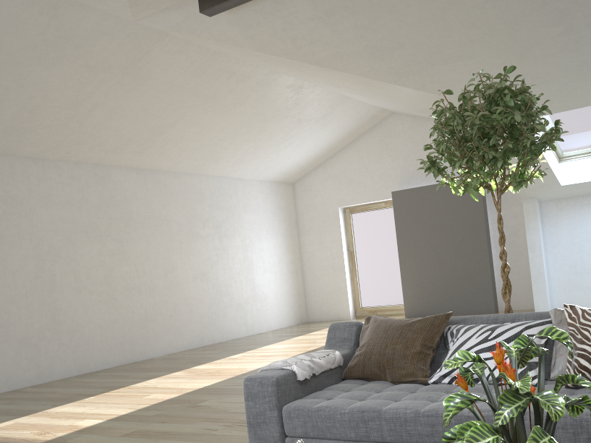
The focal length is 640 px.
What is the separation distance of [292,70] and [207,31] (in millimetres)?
1627

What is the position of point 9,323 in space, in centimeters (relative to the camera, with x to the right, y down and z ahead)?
(-333, 119, 758)

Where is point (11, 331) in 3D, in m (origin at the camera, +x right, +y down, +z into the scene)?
(-3.32, 1.29, 7.59)

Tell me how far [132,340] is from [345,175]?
17.0ft

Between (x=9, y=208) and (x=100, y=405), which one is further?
(x=9, y=208)

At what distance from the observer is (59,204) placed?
839 cm

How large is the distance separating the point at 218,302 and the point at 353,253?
301 centimetres

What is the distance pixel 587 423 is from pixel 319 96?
320 inches

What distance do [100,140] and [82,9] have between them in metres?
2.47

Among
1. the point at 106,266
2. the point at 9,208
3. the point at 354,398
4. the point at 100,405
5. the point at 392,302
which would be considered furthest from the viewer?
the point at 392,302

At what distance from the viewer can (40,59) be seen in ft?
21.7

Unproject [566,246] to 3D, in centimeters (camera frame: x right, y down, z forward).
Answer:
(393, 35, 913)

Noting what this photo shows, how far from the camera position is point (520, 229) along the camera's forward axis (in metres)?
10.3

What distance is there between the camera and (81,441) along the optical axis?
4430 mm

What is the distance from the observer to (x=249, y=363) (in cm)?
746

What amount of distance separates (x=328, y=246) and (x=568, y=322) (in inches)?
382

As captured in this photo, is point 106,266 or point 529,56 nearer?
point 529,56

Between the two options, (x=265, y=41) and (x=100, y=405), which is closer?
(x=100, y=405)

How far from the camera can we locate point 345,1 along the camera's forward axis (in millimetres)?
6008

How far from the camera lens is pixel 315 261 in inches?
494

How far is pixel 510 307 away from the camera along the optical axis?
140 inches

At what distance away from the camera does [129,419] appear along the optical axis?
197 inches

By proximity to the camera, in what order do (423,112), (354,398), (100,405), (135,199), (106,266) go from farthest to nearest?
(423,112), (135,199), (106,266), (100,405), (354,398)
